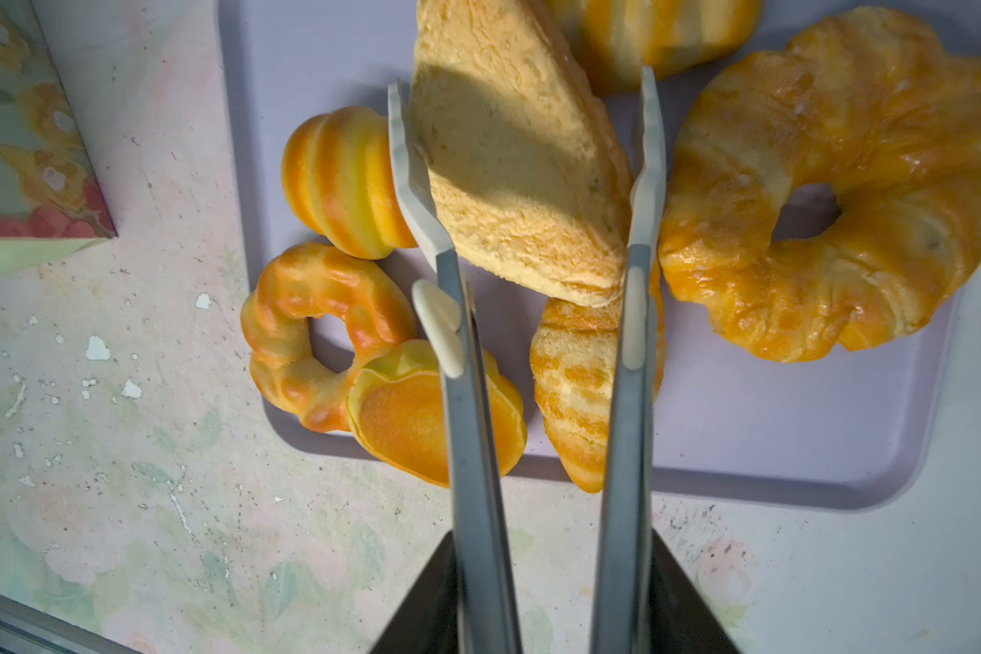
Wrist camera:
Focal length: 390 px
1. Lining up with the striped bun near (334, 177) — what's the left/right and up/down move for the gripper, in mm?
97 left / 63 up
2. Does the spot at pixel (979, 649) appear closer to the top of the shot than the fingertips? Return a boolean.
False
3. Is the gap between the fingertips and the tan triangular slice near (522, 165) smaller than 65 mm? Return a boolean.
False
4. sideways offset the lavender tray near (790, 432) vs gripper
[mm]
140 right
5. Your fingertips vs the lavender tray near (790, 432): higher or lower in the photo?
Lower
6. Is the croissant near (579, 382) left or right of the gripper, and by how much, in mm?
18 right
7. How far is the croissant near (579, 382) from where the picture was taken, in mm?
182
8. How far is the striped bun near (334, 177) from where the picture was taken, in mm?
184
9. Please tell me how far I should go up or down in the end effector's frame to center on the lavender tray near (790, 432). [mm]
61 down
